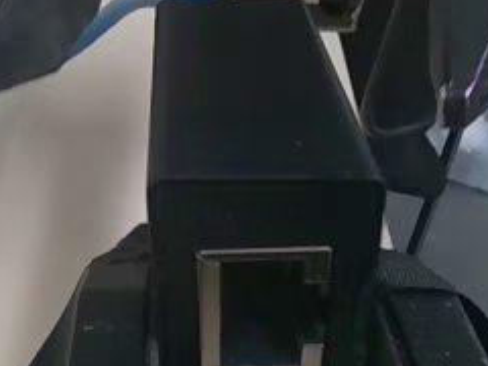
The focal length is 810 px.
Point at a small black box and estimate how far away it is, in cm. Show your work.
Position in the image: (267, 196)
Opposite edges: (155, 300), (362, 300)
Apparent size = 362 - 155 = 207 px
Real size ~ 1.9 cm
Distance from the camera = focal length * real size / apparent size = 810 * 1.9 / 207 = 7.4 cm
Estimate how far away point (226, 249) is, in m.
0.07
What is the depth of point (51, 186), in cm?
28.1
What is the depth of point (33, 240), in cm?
25.5
